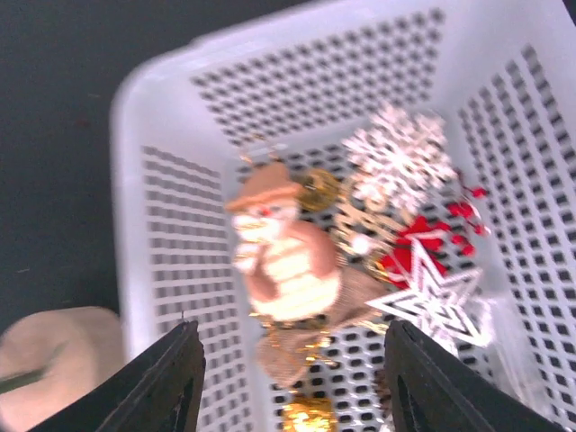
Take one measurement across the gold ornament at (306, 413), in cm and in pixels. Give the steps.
Actual size: about 3.6 cm
Endpoints: (282, 413), (334, 413)
Apparent size = 334 - 282 = 52 px
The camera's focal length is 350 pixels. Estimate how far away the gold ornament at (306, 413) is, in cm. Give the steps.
Distance from the camera = focal length * actual size / apparent size = 350 * 3.6 / 52 = 24.2 cm
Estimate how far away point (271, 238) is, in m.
0.267
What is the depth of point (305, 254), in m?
0.265
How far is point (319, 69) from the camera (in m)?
0.238
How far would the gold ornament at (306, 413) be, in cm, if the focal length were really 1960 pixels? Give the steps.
Distance from the camera = focal length * actual size / apparent size = 1960 * 3.6 / 52 = 135.7 cm
